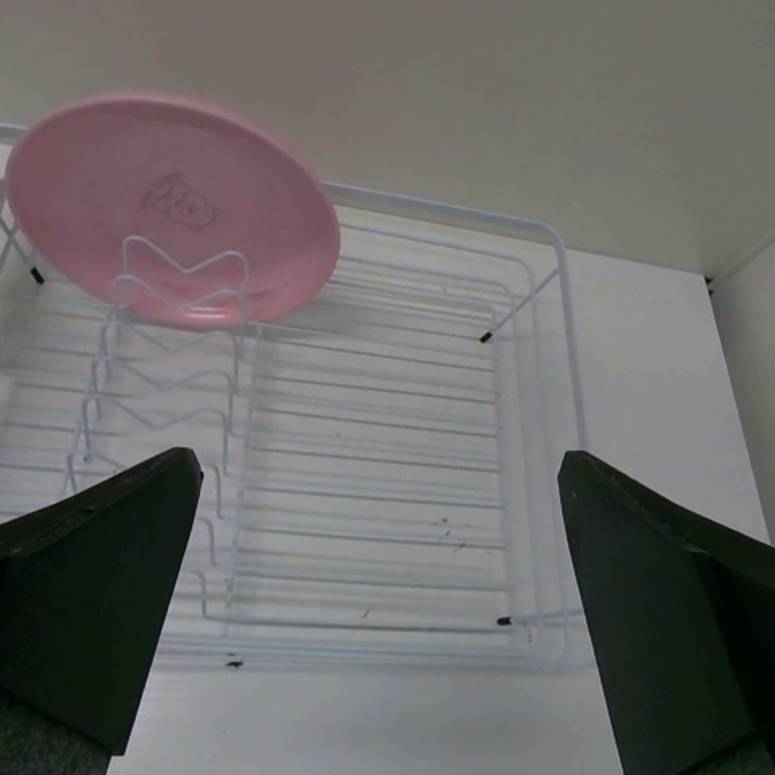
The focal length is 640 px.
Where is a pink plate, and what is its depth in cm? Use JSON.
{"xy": [170, 170], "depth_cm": 36.1}
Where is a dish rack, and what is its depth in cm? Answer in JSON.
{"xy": [378, 431], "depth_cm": 49.0}
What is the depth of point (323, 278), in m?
0.435
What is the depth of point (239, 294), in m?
0.447
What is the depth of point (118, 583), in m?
0.112
